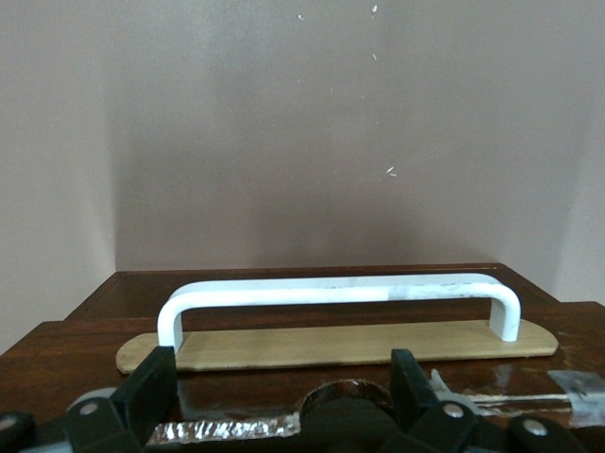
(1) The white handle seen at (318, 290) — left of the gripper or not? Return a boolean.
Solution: False
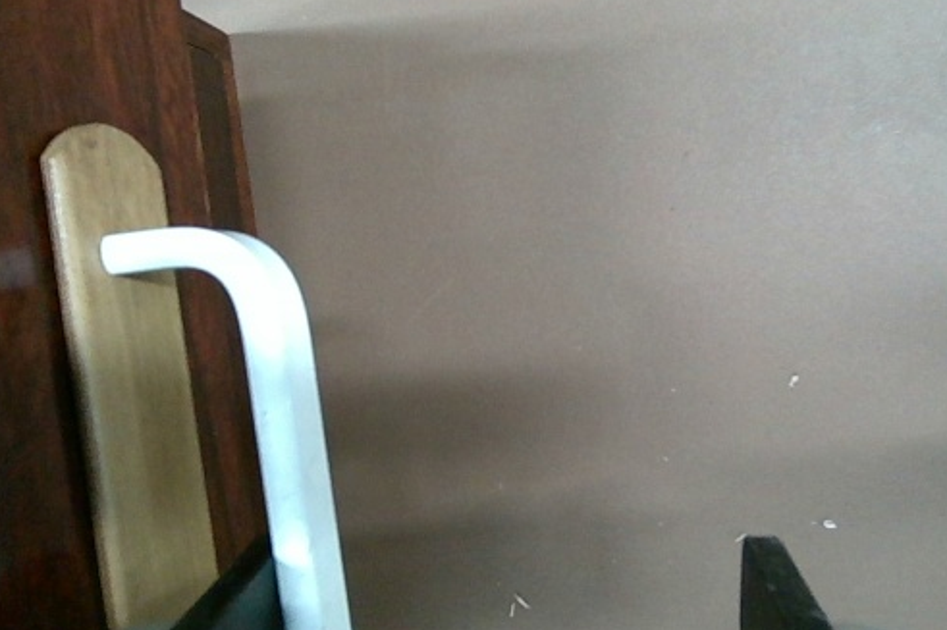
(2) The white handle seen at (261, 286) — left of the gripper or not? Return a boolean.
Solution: True
